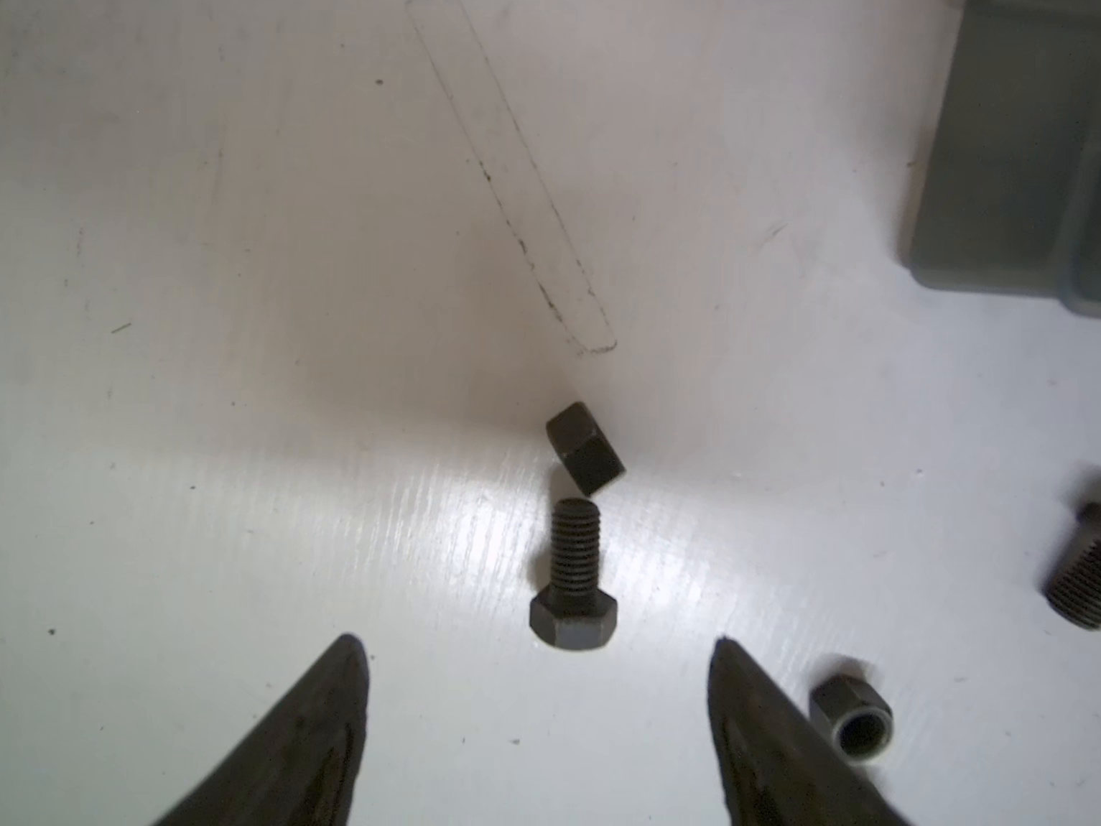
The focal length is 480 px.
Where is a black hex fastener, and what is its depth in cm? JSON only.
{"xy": [580, 444], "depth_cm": 11.4}
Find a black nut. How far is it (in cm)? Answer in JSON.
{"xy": [849, 710], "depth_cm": 14.6}
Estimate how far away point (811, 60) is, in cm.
11.6
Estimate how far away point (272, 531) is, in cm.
13.5
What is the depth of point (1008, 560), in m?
0.150
